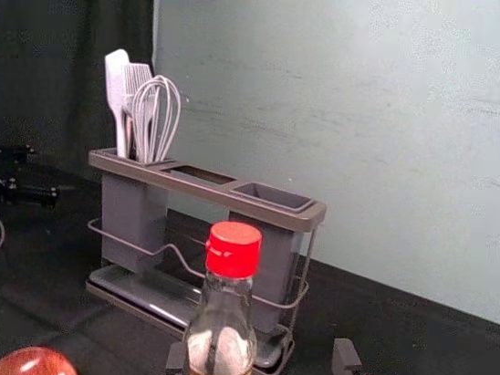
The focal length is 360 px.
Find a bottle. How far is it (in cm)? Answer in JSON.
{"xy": [222, 352], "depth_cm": 20.7}
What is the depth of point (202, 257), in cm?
54.0
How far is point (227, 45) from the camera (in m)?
0.870
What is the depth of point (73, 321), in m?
0.360
